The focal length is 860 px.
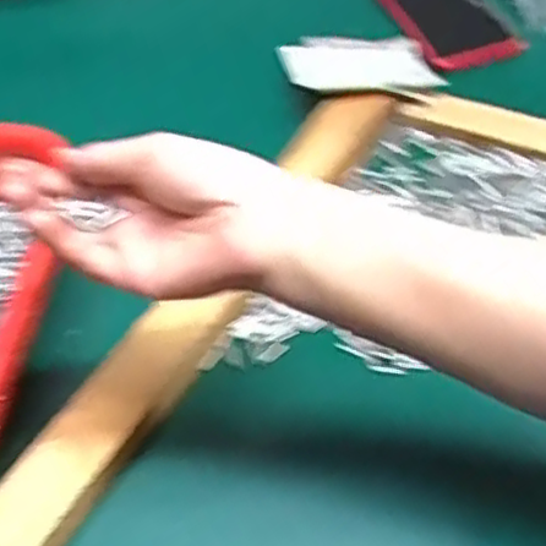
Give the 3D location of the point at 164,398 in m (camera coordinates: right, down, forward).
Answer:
(-0.062, 0.072, 0.489)

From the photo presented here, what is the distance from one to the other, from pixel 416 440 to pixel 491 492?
0.048 meters

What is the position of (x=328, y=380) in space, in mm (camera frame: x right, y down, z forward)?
(33, 64, 510)

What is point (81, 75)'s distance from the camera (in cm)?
100.4

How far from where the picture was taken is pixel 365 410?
495 mm

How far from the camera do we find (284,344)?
0.529 m

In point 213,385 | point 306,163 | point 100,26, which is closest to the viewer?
point 213,385

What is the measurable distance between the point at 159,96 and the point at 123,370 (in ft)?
1.853

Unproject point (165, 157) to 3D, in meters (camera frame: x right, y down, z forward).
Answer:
(-0.049, -0.053, 0.388)

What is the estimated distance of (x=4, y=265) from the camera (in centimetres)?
53.5

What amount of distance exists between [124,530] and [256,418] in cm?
10.1

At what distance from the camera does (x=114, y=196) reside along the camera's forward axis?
413mm

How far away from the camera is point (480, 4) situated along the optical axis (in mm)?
773

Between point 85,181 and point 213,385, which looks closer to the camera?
point 85,181

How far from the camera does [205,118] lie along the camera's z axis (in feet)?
3.187

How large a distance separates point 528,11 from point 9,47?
23.31 inches

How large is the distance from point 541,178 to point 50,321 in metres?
0.352

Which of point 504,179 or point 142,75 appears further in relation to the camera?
point 142,75

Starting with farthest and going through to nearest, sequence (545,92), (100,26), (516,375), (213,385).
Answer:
(100,26), (545,92), (213,385), (516,375)

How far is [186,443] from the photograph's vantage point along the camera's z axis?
489 mm

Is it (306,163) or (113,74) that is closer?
(306,163)

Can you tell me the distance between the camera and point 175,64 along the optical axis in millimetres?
968

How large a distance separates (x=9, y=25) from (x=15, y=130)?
0.487 m
